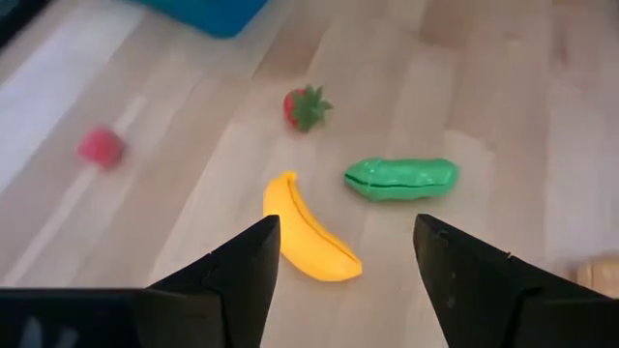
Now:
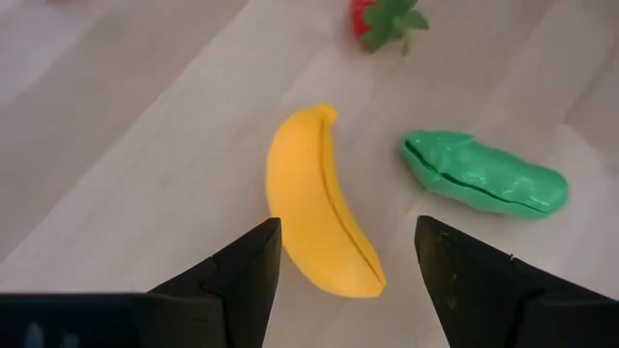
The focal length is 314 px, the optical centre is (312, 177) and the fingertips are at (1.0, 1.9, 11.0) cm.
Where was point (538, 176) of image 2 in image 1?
[433, 166]
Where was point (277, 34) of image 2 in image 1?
[247, 141]
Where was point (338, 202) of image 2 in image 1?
[312, 221]
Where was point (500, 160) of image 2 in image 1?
[405, 165]
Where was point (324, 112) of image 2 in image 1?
[289, 175]
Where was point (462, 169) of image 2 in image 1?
[383, 177]
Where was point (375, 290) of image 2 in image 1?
[357, 270]
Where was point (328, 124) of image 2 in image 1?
[292, 181]
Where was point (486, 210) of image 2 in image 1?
[413, 197]
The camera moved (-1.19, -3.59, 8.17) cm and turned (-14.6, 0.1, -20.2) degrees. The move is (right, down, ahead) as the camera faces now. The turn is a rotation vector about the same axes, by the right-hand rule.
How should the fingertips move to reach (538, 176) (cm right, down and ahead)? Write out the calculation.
In image 1: (433, 166)
Lens distortion: small
Without the rotation = (433, 166) rotated by (14.6, -0.1, 20.2) degrees = (446, 130)
Parallax in x = 446 − 538 = -92 px
Pixels from centre = 446 − 312 = 134 px
Depth = (focal length × move right − pixels from centre × move ahead) ÷ parallax = (314 × (-1.19) − 134 × 8.17) ÷ (-92) = (-373.66 − 1094.78) ÷ (-92) = -1468.44 ÷ (-92) = 16.0 cm
Right of the camera ≈ 11.7 cm
Down from the camera ≈ 0.0 cm
Offset = (right, down, depth) − fingertips = (11.7, 0.0, 16.0) − (1.0, 1.9, 11.0) = (10.7, -1.9, 5.0) cm
Between the fingers? no
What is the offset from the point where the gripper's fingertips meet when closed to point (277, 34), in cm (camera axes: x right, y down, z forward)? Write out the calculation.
In image 1: (247, 141)
Lens distortion: small
Without the rotation = (247, 141) rotated by (14.6, -0.1, 20.2) degrees = (274, 35)
Parallax in x = 274 − 277 = -3 px, too small to triangulate
Estimated depth ≈ 16.7 cm
Right of the camera = (x − centre x) × depth ÷ focal length = (277 − 312) × 16.7 ÷ 314 = -1.9 cm
Down from the camera = (y − centre y) × depth ÷ focal length = (34 − 177) × 16.7 ÷ 314 = -7.6 cm
Offset = (right, down, depth) − fingertips = (-1.9, -7.6, 16.7) − (1.0, 1.9, 11.0) = (-2.9, -9.5, 5.7) cm
Between the fingers? no
